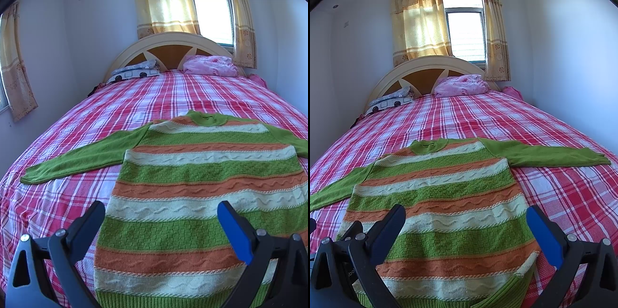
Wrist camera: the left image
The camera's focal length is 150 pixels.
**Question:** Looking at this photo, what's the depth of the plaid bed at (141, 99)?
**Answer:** 69.5 centimetres.

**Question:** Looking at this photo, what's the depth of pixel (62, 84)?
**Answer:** 149.9 centimetres.

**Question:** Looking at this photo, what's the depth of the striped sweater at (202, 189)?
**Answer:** 23.4 centimetres.

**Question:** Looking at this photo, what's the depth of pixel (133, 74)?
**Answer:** 141.2 centimetres.

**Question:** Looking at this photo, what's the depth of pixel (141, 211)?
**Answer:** 22.3 centimetres.

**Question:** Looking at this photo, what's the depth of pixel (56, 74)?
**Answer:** 136.5 centimetres.

